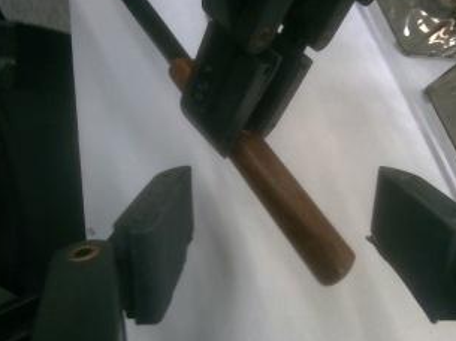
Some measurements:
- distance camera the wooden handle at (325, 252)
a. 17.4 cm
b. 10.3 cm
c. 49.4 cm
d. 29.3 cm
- b. 10.3 cm
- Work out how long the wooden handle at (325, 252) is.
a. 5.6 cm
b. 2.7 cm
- a. 5.6 cm
